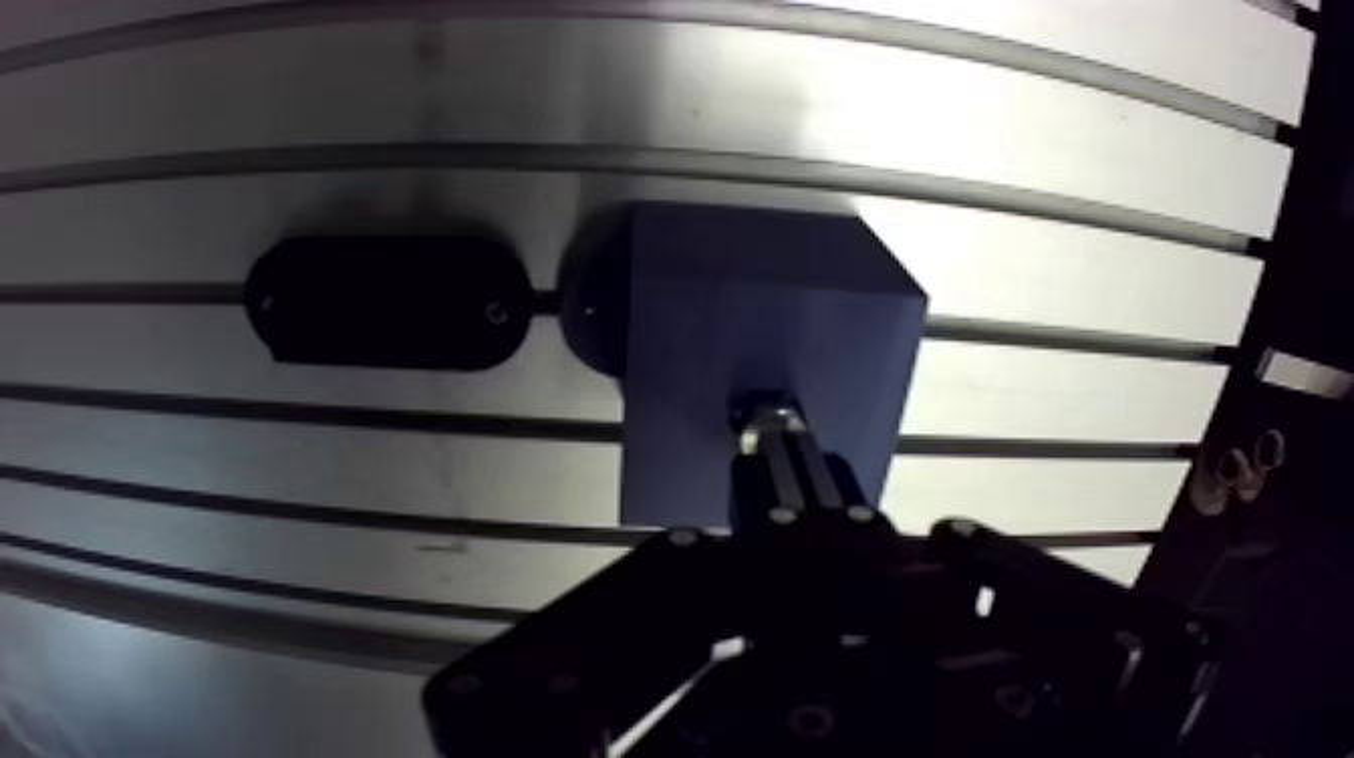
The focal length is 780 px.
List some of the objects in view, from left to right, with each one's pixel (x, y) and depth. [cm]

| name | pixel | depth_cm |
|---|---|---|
| black oblong plastic part | [440, 303] | 24.8 |
| blue box | [726, 305] | 18.5 |

